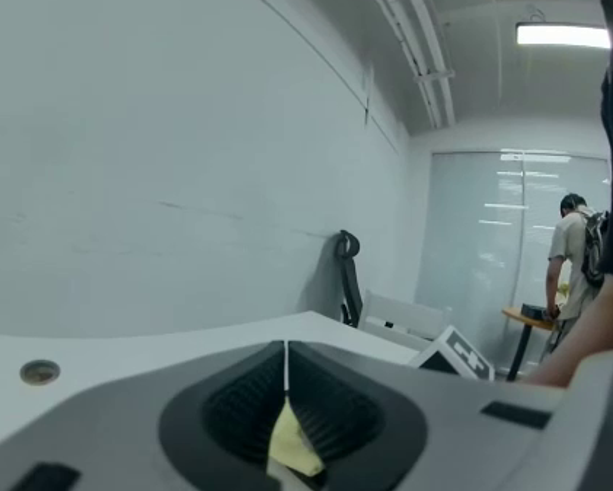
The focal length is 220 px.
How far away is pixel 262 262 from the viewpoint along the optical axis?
0.969 meters

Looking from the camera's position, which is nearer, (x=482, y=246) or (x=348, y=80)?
(x=348, y=80)

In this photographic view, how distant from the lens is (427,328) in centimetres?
81.4

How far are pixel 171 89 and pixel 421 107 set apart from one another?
305.3 cm

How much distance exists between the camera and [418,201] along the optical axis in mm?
2462

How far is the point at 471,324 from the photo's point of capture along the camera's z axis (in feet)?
6.791

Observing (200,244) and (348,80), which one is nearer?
(200,244)

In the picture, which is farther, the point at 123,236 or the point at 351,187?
the point at 351,187

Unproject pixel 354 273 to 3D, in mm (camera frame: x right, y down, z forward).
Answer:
(334, 193, 1513)

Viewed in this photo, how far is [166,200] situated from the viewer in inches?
24.32

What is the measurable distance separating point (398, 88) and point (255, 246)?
264.3cm

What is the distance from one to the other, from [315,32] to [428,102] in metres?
1.611

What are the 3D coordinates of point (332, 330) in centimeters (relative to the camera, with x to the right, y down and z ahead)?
(8.5, 26.9, 68.0)

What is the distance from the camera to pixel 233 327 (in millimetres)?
554

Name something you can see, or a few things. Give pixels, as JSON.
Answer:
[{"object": "person", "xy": [574, 248]}]

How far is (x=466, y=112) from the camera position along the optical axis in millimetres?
2137

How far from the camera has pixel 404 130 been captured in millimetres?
2367

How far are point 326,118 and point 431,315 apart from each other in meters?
1.164
